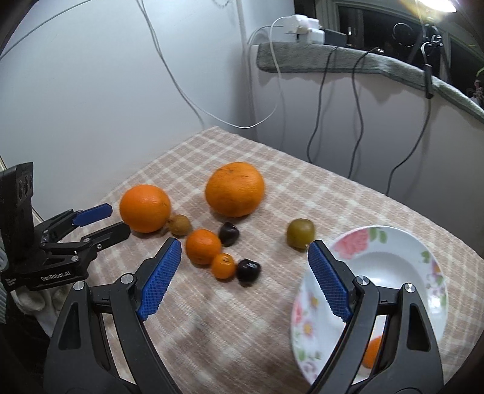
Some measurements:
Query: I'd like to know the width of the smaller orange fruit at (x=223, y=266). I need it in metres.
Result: 0.025
